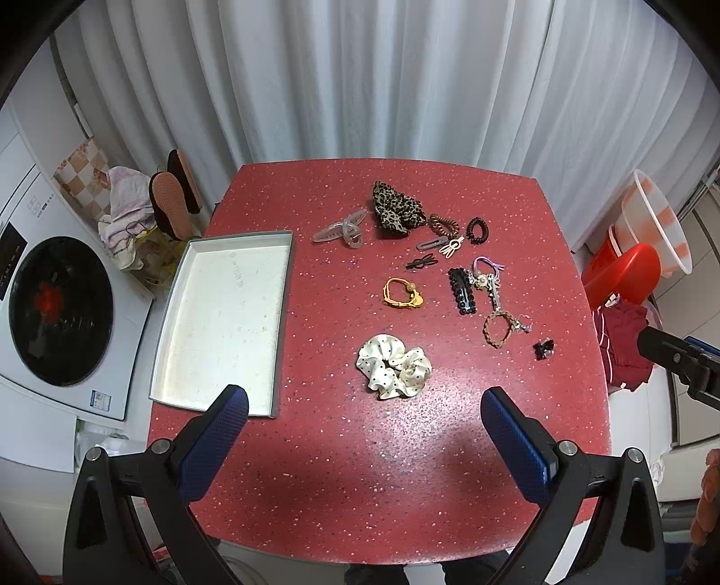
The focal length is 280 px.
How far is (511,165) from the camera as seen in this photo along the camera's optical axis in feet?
2.311

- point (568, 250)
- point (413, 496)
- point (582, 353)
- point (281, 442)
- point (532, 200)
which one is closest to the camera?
point (413, 496)

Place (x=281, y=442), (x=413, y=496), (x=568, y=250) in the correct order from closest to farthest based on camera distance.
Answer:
(x=413, y=496)
(x=281, y=442)
(x=568, y=250)

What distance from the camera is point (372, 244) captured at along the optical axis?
18.06 inches

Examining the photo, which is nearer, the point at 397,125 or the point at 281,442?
the point at 281,442

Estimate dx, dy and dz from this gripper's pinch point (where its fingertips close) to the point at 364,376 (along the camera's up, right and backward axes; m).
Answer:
(-0.055, 0.002, -0.229)

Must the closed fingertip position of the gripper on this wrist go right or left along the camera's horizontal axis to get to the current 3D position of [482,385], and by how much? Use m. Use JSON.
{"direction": "right", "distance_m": 0.165}

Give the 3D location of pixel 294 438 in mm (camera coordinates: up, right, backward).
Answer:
(-167, -87, -323)

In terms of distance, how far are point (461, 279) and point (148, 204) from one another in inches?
35.32

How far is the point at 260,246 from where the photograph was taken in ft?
1.490

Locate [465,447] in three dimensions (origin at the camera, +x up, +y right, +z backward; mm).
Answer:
(-182, 133, -312)

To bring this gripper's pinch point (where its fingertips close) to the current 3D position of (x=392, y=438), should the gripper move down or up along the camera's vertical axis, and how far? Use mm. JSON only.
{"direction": "down", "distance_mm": 129}

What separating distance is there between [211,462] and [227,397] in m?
0.025

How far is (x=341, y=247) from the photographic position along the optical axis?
45.7 centimetres

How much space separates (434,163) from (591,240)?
45.66 inches

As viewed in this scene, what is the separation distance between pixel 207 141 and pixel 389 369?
913 mm

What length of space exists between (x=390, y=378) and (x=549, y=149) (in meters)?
0.841

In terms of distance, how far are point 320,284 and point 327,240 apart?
8.7 cm

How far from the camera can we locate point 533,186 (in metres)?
0.553

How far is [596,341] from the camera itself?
1.215 ft

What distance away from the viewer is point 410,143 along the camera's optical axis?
2.253ft

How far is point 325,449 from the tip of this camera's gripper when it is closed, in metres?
0.239

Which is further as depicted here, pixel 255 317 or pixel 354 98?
pixel 354 98

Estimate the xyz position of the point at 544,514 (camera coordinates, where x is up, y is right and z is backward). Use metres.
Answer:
(-0.051, 0.045, -0.043)

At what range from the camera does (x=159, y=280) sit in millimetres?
1044

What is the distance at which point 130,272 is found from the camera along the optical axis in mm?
849

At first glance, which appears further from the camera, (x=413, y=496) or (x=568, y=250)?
(x=568, y=250)
